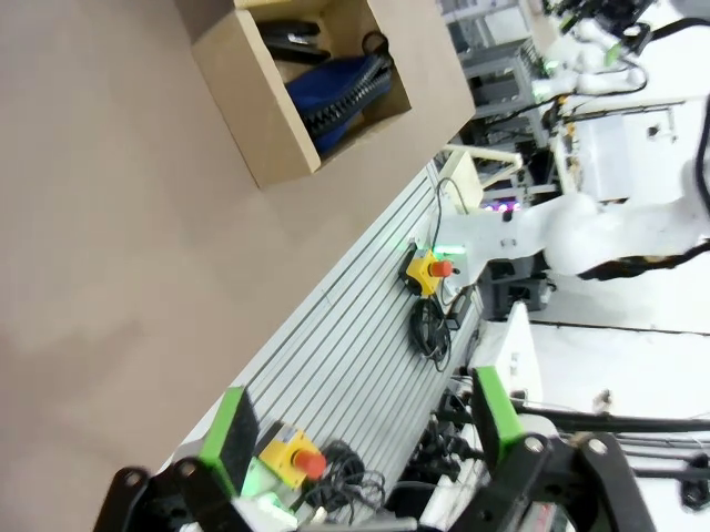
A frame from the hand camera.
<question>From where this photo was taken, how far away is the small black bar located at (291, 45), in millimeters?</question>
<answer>About 433 millimeters</answer>
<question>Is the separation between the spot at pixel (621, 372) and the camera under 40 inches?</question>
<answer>No</answer>
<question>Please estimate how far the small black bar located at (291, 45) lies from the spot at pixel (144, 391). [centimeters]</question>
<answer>About 41.6 centimeters</answer>
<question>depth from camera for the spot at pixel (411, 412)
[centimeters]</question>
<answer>About 91.6 centimeters</answer>
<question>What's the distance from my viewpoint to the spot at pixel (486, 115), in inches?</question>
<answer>About 99.9 inches</answer>
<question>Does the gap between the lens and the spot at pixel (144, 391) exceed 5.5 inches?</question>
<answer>Yes</answer>
